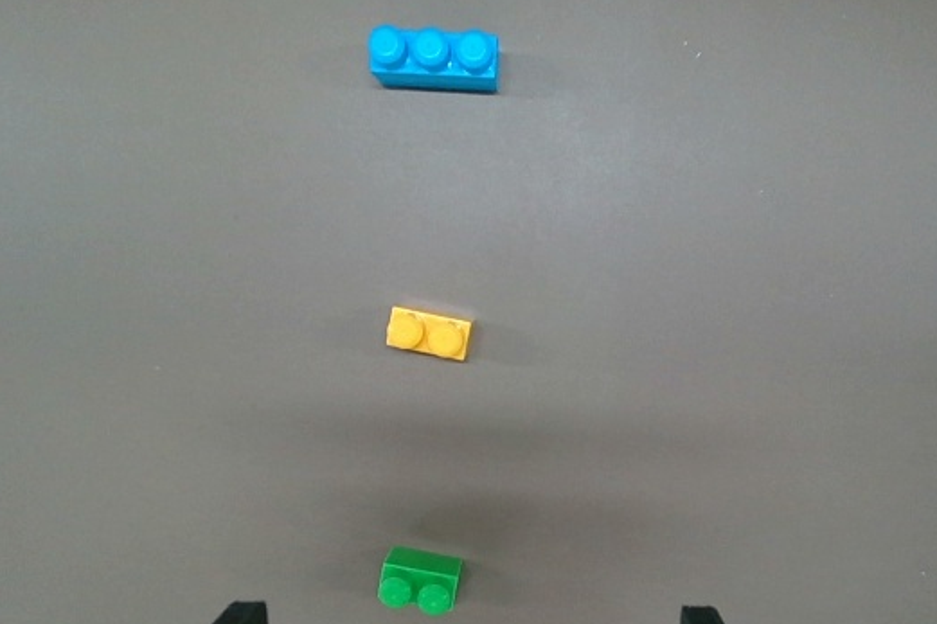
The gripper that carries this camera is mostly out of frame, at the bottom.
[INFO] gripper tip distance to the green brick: 42.8cm
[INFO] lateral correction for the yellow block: left
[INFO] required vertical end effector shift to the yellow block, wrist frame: up: 4.6cm
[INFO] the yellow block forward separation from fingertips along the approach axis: 37.6cm
